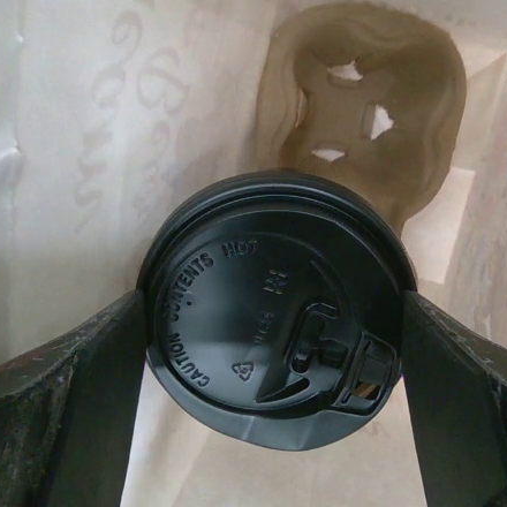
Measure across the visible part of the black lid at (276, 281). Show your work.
Real size ≈ 8.2 cm
Opposite edges: (251, 442), (294, 173)
Size in the image = √((294 - 251)² + (442 - 173)²) = 272 px
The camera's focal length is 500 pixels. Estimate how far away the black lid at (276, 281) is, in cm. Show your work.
Distance from the camera = focal length × real size / size in the image = 500 × 8.2 / 272 = 15.1 cm
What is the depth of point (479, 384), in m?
0.087
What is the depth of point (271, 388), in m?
0.148
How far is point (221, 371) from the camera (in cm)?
14.7
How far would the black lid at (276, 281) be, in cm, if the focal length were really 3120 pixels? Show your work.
Distance from the camera = focal length × real size / size in the image = 3120 × 8.2 / 272 = 94.1 cm
